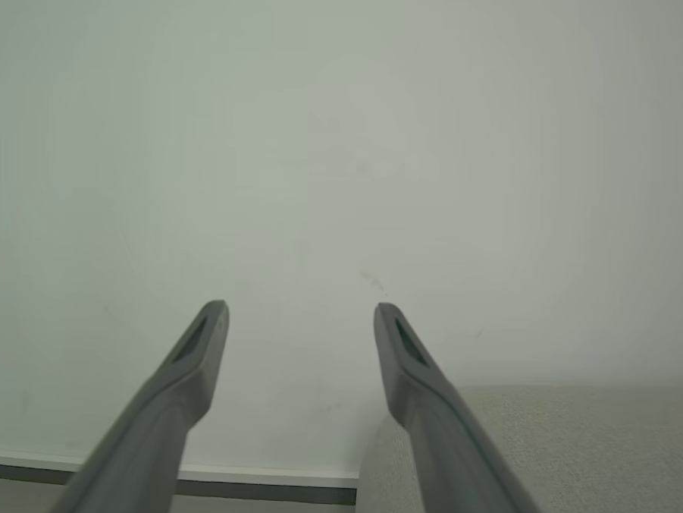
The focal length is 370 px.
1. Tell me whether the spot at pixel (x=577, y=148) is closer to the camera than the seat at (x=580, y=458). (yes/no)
No
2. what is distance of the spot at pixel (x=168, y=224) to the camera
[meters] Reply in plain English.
The z-distance from the camera to the spot at pixel (x=168, y=224) is 0.529 meters.
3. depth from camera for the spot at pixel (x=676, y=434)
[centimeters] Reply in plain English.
From the lens, the spot at pixel (x=676, y=434) is about 33.6 centimeters away.
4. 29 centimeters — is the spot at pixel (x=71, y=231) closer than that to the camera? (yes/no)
No
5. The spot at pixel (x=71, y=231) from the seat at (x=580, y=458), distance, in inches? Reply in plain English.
A string stretched from the spot at pixel (x=71, y=231) to the seat at (x=580, y=458) would measure 27.1 inches.
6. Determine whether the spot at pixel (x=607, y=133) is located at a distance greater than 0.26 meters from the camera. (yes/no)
Yes
